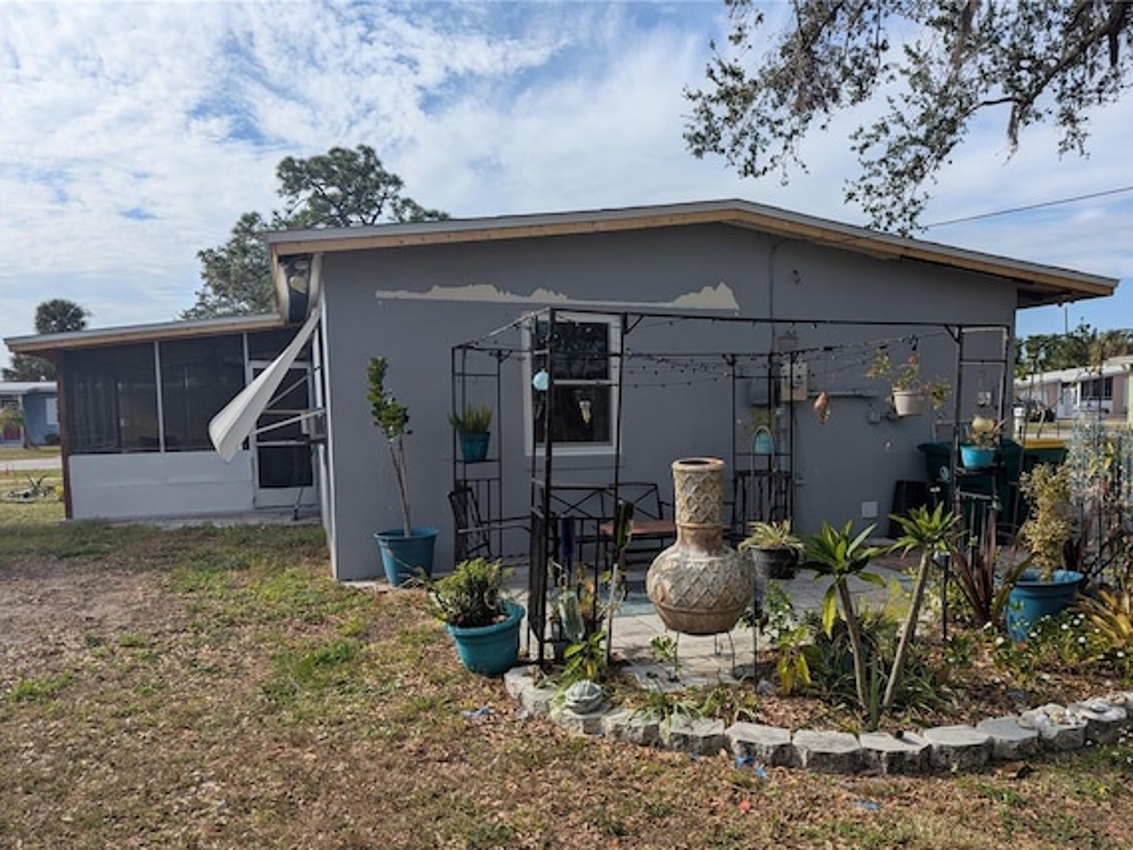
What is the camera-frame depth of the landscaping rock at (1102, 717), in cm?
358.6
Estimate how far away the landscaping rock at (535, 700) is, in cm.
390.8
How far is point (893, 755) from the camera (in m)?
3.283
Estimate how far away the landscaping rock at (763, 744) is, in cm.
338.1
